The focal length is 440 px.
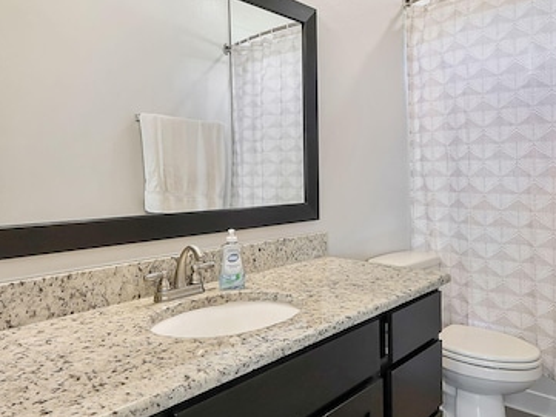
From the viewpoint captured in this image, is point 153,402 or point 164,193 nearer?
point 153,402

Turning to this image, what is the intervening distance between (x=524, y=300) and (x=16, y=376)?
1.83 meters

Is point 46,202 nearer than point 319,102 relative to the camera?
Yes

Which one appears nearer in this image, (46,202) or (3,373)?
(3,373)

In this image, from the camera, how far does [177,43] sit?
1.35 metres

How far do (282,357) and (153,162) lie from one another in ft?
2.26

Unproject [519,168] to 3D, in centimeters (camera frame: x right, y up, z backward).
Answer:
(106, 18, -179)

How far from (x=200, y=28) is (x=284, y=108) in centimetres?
42

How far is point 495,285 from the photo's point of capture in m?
1.92

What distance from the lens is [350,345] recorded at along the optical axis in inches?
42.4

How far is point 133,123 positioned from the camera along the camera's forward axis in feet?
4.17

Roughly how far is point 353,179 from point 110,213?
42.1 inches

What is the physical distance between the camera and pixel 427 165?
212 centimetres

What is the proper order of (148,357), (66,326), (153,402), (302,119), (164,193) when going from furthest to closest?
(302,119) → (164,193) → (66,326) → (148,357) → (153,402)

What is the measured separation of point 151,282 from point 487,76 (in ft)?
5.32

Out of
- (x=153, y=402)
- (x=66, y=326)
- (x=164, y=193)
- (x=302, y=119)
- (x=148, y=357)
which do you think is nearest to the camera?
(x=153, y=402)

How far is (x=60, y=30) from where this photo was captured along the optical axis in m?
1.13

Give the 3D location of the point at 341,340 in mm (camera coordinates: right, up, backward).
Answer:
(155, -309, -1051)

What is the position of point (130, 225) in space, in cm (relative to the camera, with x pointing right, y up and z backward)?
(-39, -4, -126)

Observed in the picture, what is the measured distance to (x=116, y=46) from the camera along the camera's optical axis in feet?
4.01

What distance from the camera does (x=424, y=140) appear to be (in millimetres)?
2125

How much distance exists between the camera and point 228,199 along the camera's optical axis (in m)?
1.50

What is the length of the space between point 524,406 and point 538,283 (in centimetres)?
75
